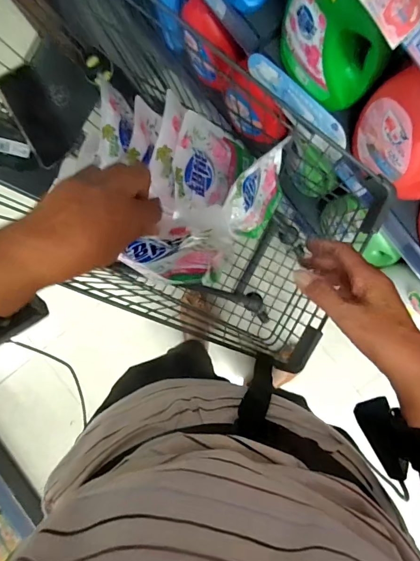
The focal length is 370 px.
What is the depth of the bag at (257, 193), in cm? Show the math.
Endpoints: (287, 136), (237, 235)
True size ≈ 21.6 cm
Apparent size = sqrt((287 - 237)^2 + (235 - 136)^2) = 111 px
Distance from the camera = focal length * true size / apparent size = 370 * 21.6 / 111 = 72.0 cm
